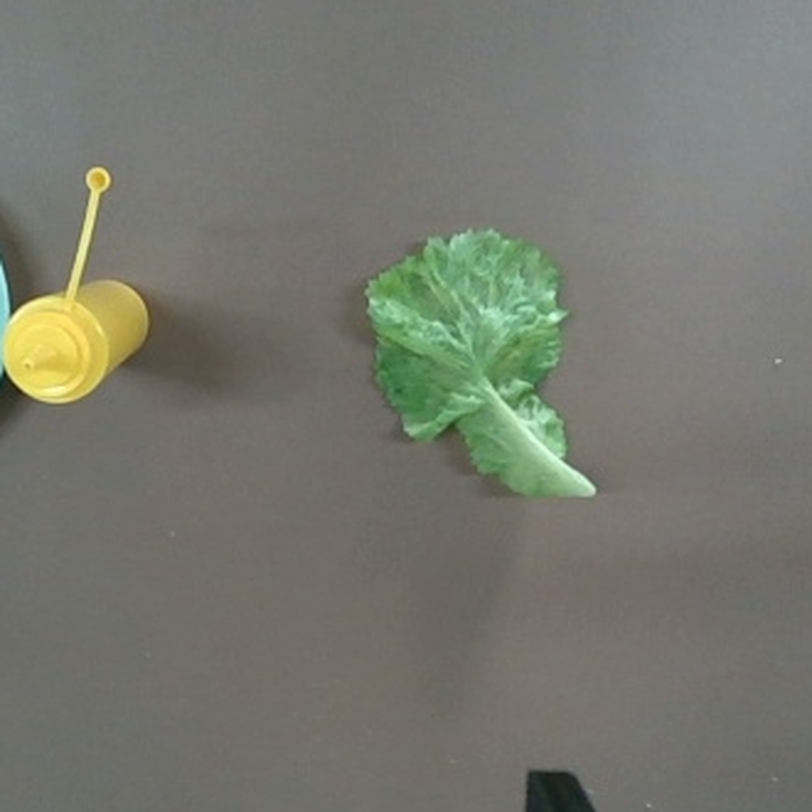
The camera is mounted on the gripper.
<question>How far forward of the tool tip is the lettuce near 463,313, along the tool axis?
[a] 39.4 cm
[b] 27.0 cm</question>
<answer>a</answer>
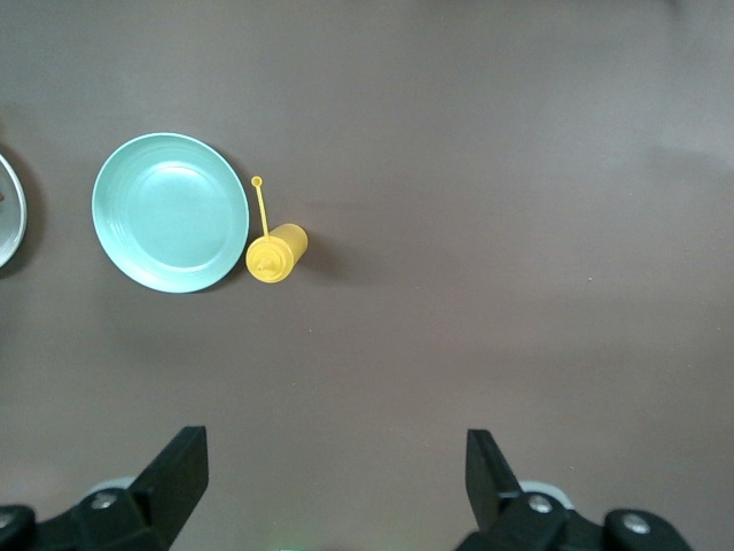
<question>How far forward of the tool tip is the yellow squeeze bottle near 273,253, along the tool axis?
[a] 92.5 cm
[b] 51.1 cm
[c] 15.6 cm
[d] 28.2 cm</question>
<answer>d</answer>
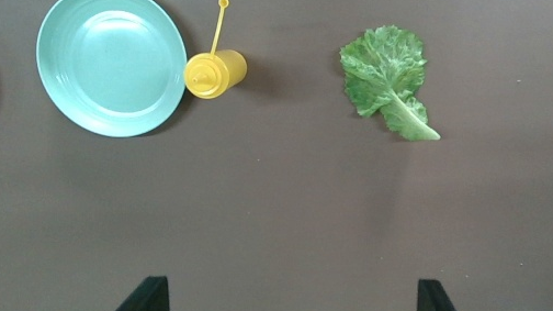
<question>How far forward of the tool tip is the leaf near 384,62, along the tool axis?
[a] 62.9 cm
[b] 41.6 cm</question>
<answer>b</answer>
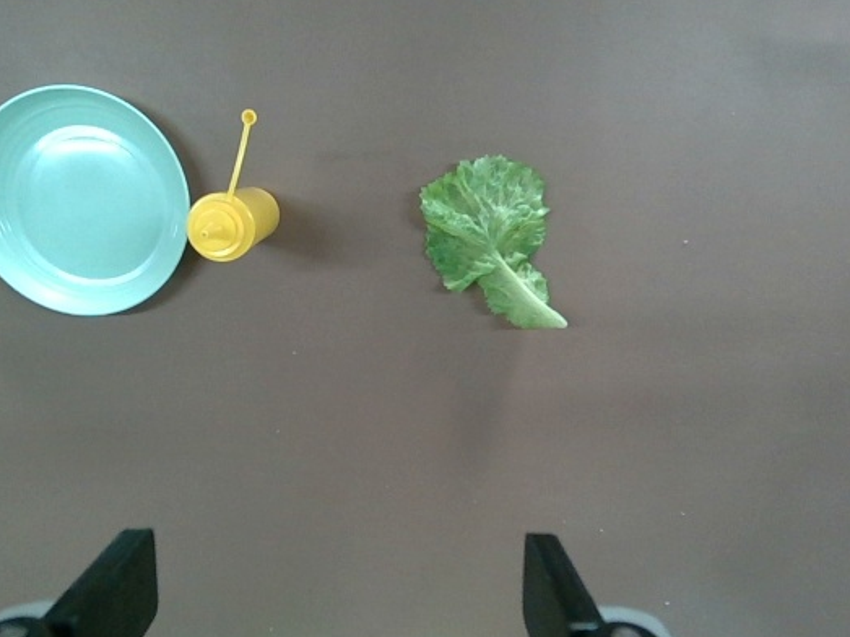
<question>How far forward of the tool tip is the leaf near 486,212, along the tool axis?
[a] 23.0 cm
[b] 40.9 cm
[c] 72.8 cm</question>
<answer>b</answer>
